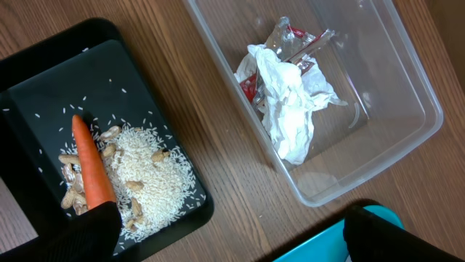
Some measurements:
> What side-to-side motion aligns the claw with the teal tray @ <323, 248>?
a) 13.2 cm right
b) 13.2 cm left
a)
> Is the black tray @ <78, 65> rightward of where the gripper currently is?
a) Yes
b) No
b)
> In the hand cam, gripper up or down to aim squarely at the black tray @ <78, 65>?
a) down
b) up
b)
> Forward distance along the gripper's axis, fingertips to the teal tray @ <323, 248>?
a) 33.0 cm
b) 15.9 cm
b)
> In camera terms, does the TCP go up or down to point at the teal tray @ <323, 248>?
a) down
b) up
a)
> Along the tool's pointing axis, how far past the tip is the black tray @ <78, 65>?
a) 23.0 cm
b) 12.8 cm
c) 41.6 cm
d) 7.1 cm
a)
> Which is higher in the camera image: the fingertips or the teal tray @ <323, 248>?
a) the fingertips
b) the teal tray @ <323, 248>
a)
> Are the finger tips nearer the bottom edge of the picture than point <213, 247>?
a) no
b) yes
a)
